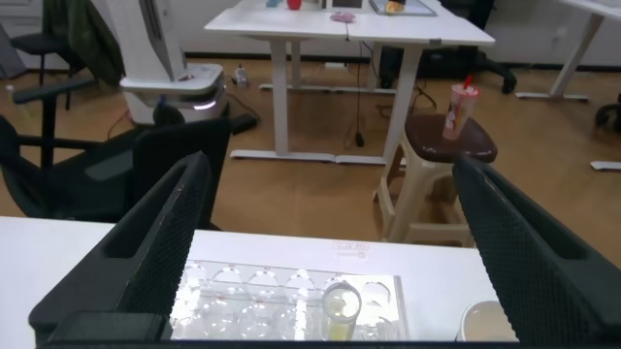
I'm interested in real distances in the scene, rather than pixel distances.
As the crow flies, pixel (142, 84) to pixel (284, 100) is 0.95 metres.
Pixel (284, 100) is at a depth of 1.54 metres.
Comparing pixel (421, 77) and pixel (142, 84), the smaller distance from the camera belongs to pixel (142, 84).
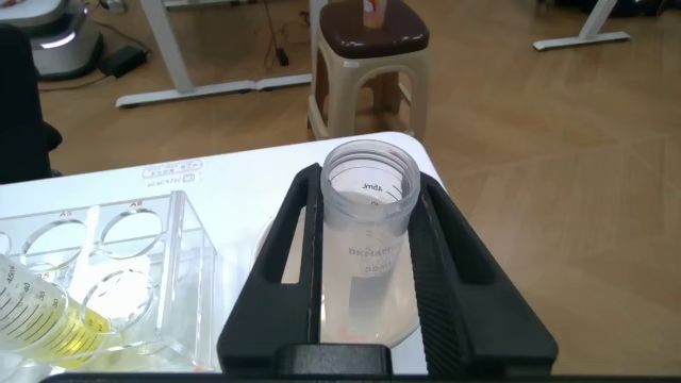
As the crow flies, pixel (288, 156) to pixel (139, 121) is 1.39 metres.
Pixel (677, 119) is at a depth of 1.47 metres.
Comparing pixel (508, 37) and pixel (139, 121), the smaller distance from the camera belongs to pixel (139, 121).
